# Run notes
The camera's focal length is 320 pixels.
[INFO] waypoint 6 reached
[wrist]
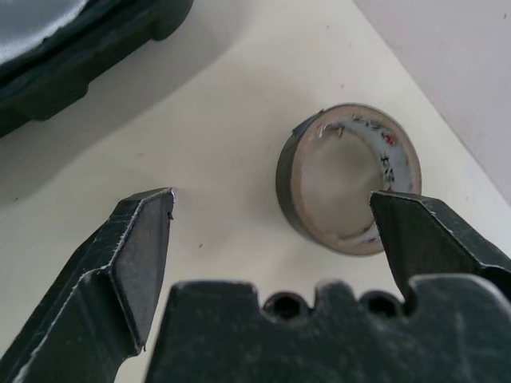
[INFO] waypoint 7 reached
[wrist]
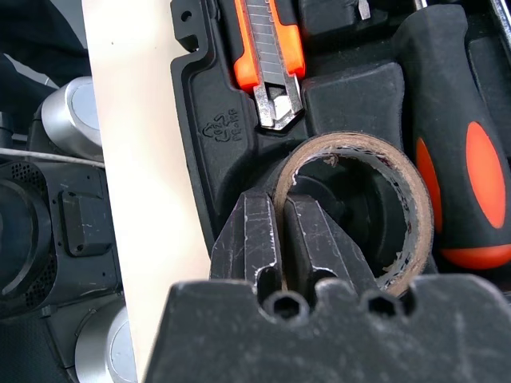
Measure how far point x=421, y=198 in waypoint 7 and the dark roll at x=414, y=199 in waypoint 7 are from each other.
0.3 centimeters
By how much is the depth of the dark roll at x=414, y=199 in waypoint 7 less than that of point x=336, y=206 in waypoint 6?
2.8 centimeters
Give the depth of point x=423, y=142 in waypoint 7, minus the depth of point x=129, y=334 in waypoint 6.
4.5 centimeters
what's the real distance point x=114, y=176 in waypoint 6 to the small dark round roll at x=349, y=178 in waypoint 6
8.6 centimeters
